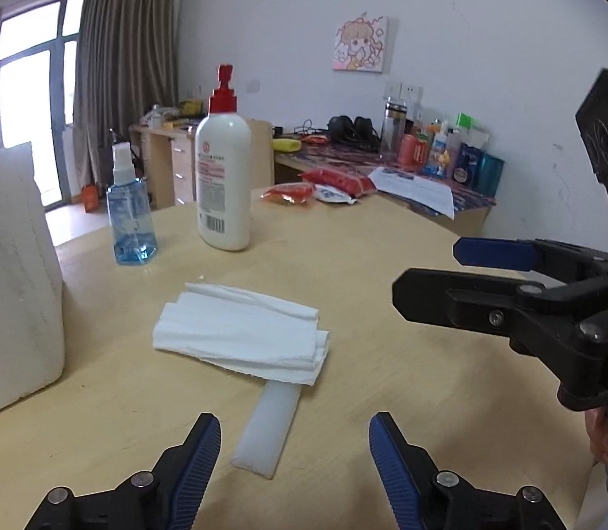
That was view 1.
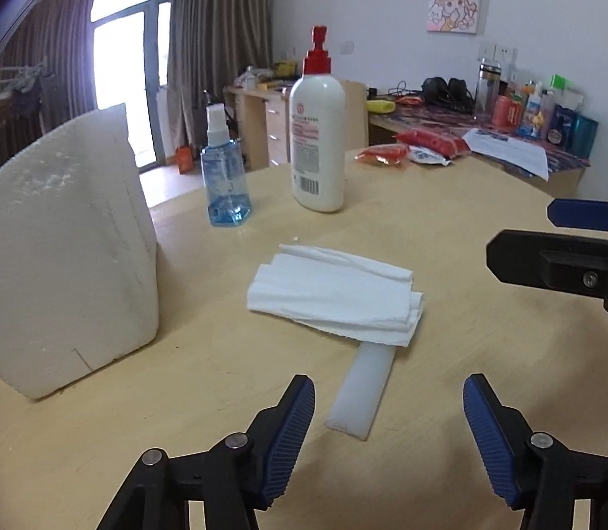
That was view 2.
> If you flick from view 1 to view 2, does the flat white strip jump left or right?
right
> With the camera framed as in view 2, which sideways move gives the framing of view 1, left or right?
right
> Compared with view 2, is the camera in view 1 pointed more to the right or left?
right
